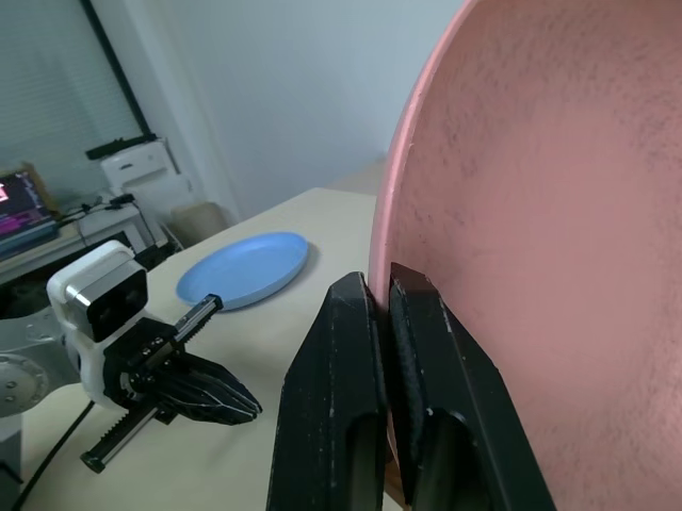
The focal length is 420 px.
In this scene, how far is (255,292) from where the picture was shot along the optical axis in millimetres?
495

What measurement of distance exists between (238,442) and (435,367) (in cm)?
30.3

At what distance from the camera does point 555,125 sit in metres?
0.127

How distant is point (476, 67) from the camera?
10.5cm

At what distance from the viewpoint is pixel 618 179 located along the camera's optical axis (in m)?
0.139

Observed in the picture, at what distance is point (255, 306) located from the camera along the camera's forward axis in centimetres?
50.6

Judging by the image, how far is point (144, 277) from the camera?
0.255m

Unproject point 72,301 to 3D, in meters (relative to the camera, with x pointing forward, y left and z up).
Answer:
(0.223, 0.140, -0.025)

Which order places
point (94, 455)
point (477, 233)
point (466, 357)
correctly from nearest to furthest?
point (466, 357)
point (477, 233)
point (94, 455)

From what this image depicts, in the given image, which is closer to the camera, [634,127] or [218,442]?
[634,127]

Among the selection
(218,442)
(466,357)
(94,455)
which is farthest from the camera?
(218,442)

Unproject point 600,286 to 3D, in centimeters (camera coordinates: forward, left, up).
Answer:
(13.3, -8.5, -1.0)

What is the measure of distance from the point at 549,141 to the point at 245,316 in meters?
0.414

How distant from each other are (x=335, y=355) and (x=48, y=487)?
15.82 inches

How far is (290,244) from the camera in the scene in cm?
62.3

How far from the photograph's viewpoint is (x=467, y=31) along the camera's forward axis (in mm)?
101

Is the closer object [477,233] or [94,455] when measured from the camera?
[477,233]

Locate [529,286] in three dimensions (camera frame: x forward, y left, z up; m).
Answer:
(0.121, -0.056, -0.009)

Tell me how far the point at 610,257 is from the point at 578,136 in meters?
0.040

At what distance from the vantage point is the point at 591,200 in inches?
5.25

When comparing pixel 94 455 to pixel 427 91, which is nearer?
pixel 427 91

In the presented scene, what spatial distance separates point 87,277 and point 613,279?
24.6 cm
